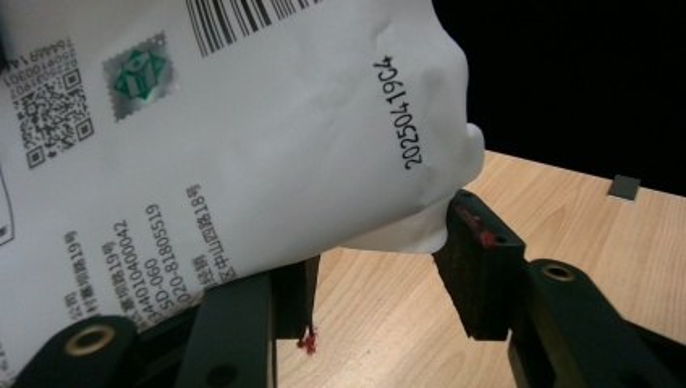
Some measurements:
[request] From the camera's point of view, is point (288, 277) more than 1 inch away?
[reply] Yes.
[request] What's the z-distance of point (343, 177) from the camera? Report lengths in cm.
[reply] It's about 5.8 centimetres away.
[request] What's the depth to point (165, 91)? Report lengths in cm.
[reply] I'd say 6.2 centimetres.
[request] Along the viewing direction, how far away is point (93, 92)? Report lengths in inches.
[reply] Estimated at 2.5 inches.
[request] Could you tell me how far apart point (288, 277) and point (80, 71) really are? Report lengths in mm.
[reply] approx 55 millimetres
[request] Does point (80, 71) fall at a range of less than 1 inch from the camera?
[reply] No.
